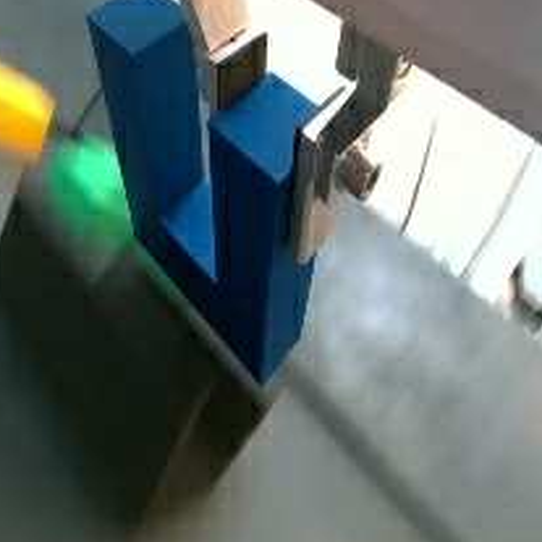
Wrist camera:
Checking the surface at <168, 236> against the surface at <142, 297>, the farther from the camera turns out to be the surface at <142, 297>.
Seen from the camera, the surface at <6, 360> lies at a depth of 0.167m.
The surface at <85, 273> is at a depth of 0.158m.
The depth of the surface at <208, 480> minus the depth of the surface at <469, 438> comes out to -0.164m.
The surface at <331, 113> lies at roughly 0.111m from the camera.
